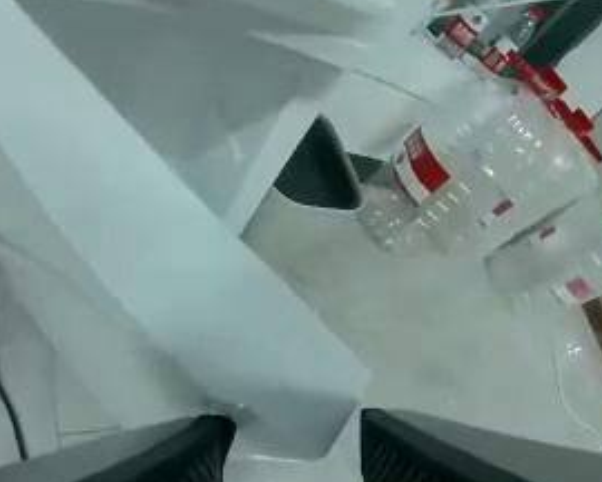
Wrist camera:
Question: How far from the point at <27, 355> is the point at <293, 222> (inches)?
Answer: 15.8 in.

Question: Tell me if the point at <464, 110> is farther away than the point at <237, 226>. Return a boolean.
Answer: True

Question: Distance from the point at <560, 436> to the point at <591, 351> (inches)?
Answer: 27.0 in.

